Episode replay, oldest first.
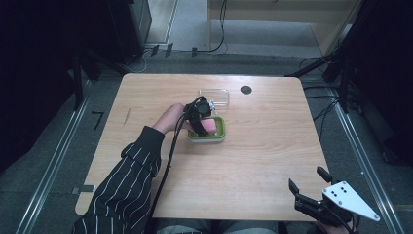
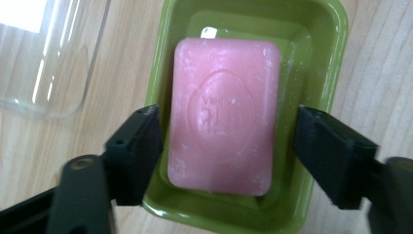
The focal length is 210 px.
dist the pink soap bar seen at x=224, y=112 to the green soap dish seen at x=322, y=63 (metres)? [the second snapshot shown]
I'd say 0.055 meters.
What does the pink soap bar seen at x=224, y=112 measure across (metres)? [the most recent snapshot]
About 0.050 meters across.
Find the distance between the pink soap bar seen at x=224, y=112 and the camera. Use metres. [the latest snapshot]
It's roughly 0.097 meters from the lens.
